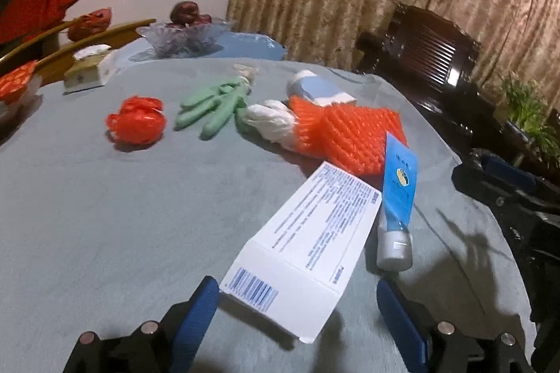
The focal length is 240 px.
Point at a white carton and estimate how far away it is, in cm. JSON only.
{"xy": [308, 236], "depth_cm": 13.6}
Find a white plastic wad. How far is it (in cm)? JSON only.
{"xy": [271, 119], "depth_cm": 22.1}
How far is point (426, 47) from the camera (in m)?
1.268
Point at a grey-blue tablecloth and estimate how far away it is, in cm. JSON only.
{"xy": [100, 215], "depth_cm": 15.0}
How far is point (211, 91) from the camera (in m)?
0.273
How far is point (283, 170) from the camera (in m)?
0.224
